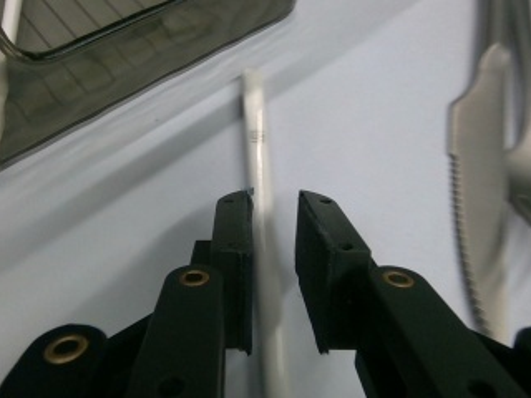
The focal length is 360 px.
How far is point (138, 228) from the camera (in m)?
0.119
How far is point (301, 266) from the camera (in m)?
0.091
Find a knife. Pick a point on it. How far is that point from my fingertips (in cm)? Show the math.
Where the fingertips would meet: pixel (273, 222), depth ≈ 11.4 cm
Knife: pixel (478, 110), depth ≈ 14.8 cm
Forward = object depth − fingertip depth = 14.8 − 11.4 = 3.4 cm
Right of the fingertips ≈ 8.8 cm
Down from the fingertips ≈ -4.4 cm
Straight-line distance = √(forward² + right² + down²) = √(3.4² + 8.8² + (-4.4)²) = 10.4 cm
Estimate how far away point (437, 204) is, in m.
0.132
